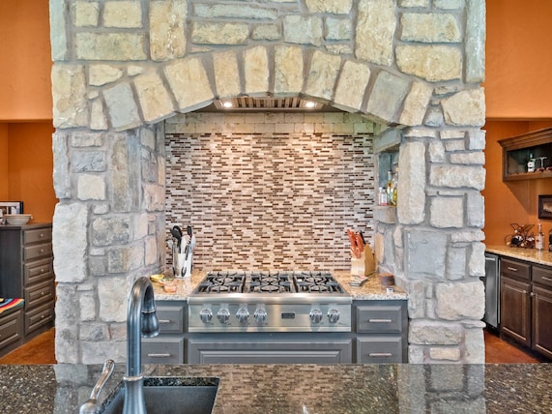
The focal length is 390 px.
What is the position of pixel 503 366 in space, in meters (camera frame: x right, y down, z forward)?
(0.83, 0.58, 1.44)

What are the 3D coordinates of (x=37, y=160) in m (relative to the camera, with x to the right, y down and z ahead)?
(-3.02, -0.59, 4.87)

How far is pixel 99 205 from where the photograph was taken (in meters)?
2.40

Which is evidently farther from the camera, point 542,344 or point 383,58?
point 542,344

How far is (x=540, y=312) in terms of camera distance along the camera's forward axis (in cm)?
371

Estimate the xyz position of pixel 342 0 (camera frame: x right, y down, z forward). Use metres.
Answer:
(0.41, -1.27, 2.39)

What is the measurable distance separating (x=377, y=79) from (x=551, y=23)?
173 centimetres

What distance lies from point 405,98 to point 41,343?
4.48m

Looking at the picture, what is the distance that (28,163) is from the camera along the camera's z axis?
16.0ft

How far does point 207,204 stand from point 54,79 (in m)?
1.44

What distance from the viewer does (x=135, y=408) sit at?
0.98 meters

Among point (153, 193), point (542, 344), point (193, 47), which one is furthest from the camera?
point (542, 344)

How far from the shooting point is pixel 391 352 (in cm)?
252

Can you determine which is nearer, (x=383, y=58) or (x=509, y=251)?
(x=383, y=58)

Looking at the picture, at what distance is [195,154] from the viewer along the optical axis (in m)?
3.30

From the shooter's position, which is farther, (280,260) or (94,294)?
(280,260)

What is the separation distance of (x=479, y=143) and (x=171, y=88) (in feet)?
6.32

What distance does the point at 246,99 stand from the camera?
2.87 meters

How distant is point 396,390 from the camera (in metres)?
1.22

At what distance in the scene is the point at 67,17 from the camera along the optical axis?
2.37 m

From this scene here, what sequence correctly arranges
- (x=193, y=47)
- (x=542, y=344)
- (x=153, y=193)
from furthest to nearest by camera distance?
(x=542, y=344) > (x=153, y=193) > (x=193, y=47)

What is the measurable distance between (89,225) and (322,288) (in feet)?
5.16

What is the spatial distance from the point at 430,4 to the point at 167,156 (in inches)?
87.8
